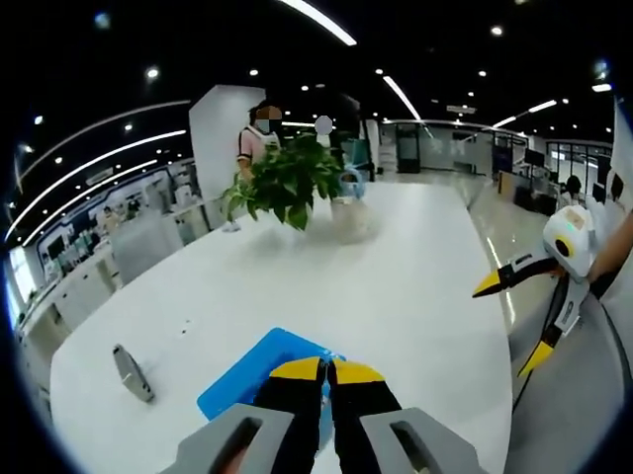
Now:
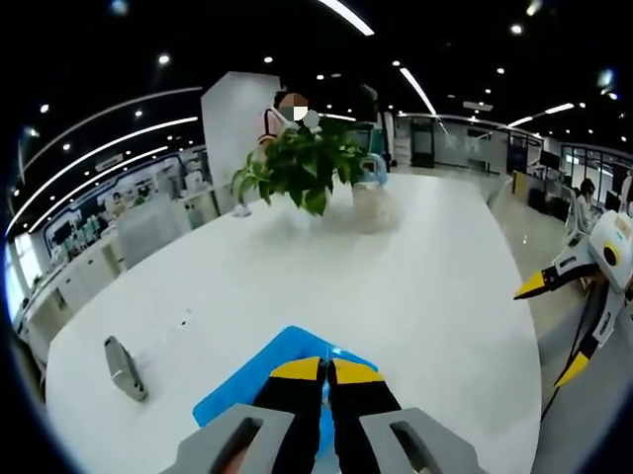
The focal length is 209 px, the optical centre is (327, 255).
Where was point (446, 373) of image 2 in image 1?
[414, 366]
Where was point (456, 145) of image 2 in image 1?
[442, 149]
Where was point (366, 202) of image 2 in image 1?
[344, 216]
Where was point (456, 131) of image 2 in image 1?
[441, 135]
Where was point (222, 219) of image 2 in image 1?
[212, 234]
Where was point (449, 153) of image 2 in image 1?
[435, 157]
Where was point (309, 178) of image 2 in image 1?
[290, 196]
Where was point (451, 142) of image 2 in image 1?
[437, 147]
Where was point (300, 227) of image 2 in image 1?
[285, 240]
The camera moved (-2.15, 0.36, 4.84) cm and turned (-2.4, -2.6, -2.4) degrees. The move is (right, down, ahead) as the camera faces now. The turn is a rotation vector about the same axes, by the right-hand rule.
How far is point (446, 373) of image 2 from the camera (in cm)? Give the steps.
In image 1: (414, 366)
Lens distortion: too large to triangulate
Depth by eye ≈ 20.1 cm
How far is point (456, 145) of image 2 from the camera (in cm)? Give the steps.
In image 1: (442, 149)
Lens distortion: too large to triangulate
Depth by eye ≈ 435.6 cm
